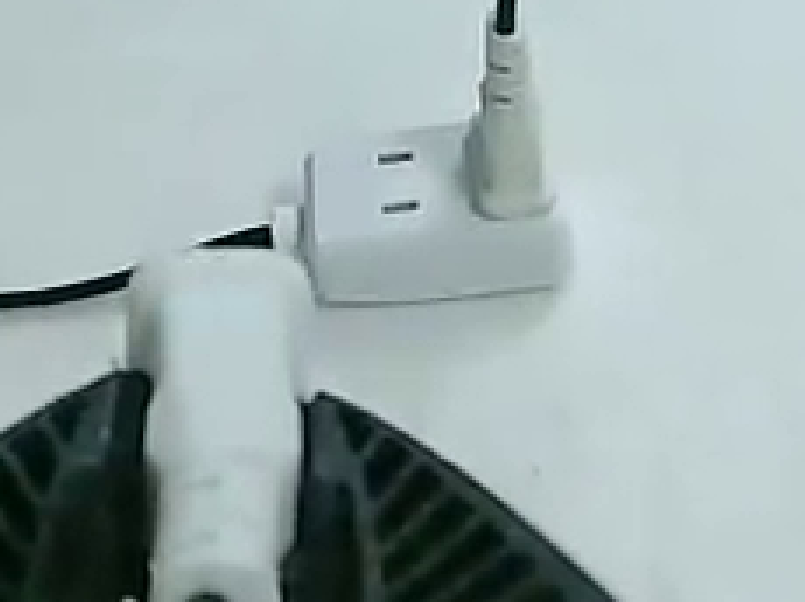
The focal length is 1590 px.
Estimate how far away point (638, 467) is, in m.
0.271
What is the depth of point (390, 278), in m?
0.295
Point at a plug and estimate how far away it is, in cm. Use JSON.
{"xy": [208, 323], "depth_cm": 13.8}
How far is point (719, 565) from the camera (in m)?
0.258
